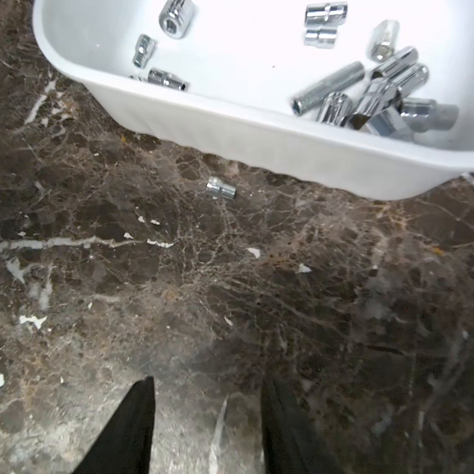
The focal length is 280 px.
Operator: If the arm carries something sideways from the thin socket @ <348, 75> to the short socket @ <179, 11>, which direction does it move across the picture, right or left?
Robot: left
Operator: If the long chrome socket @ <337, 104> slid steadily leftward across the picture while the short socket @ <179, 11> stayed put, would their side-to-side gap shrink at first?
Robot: yes
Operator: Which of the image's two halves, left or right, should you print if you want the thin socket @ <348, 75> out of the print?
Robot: left
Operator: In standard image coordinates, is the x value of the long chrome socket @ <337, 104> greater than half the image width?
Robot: yes
